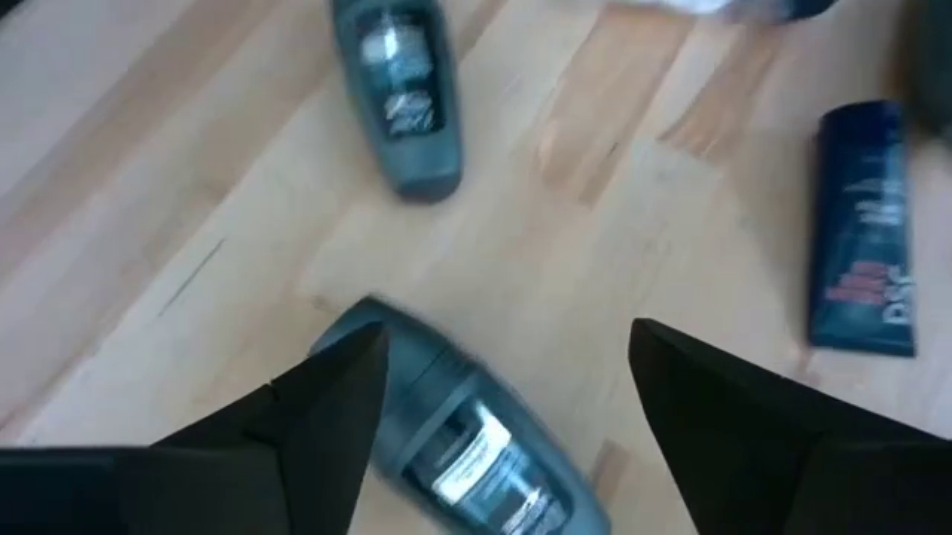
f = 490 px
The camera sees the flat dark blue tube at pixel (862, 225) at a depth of 192 mm.
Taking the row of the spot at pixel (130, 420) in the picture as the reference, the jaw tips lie above it.
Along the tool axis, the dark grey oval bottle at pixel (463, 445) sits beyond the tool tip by 16 mm.
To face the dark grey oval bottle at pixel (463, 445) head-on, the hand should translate 13 mm to the left and 42 mm down.
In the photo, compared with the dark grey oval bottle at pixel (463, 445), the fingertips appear higher.
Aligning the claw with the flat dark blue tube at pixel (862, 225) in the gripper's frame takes 145 mm to the right and 3 mm up.
